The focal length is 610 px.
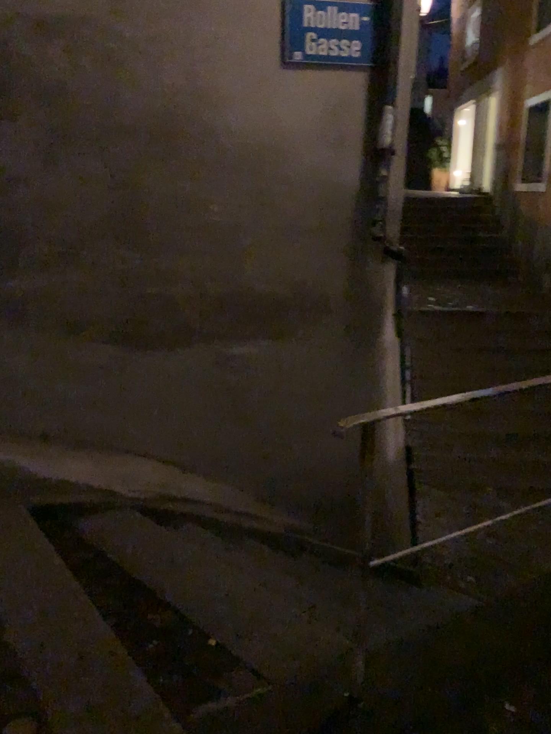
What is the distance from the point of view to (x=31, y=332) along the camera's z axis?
3221 millimetres

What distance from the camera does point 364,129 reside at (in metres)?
3.25

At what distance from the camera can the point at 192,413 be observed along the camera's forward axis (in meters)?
3.52

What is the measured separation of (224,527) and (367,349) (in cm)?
132

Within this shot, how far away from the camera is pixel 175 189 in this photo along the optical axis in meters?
3.14

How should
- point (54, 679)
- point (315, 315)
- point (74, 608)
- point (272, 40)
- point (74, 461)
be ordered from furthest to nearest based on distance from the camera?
point (315, 315), point (74, 461), point (272, 40), point (74, 608), point (54, 679)

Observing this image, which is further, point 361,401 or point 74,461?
point 361,401

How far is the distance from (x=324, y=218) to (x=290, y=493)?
5.51 feet

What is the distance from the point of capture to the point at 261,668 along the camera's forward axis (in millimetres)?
1917

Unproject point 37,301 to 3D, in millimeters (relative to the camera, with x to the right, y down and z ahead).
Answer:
(-1234, -301, 3178)

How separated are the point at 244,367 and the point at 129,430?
2.44 ft

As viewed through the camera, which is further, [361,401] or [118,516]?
[361,401]

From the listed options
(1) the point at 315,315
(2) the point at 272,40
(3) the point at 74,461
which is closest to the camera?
(2) the point at 272,40

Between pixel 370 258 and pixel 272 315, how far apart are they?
641mm

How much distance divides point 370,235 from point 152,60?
4.70 feet

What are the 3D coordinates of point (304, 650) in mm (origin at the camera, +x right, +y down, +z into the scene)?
(98, 959, 2004)

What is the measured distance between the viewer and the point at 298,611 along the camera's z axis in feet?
7.37

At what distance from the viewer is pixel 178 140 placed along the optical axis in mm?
3080

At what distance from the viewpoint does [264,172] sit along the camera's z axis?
3.21 metres

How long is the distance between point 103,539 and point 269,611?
84 cm

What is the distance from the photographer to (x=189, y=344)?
11.2 ft

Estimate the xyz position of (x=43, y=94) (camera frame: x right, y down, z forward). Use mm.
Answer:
(-1101, -1259, 2906)
